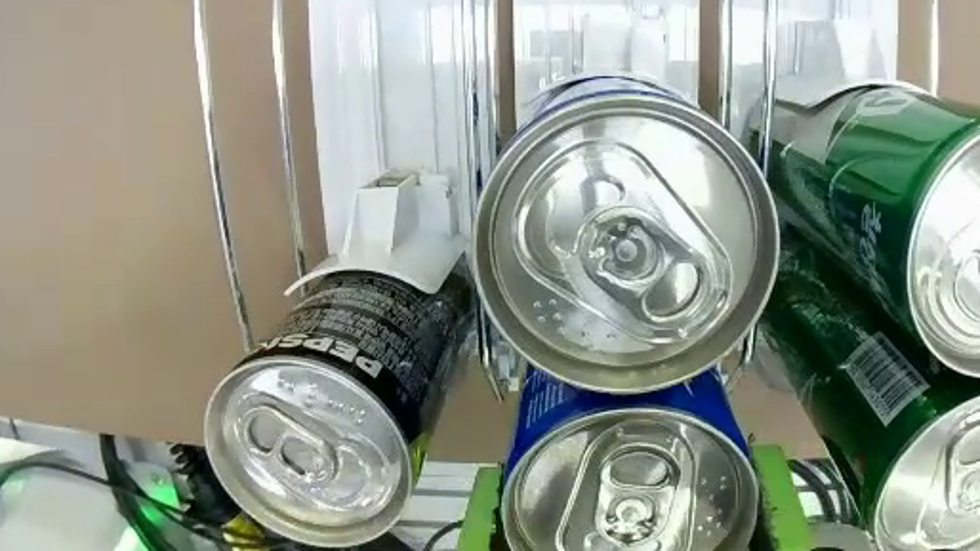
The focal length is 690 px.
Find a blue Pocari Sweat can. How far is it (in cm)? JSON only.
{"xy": [628, 489], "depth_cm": 12.6}
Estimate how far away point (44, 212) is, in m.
0.25
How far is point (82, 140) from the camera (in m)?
0.24
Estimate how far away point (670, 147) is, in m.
0.11
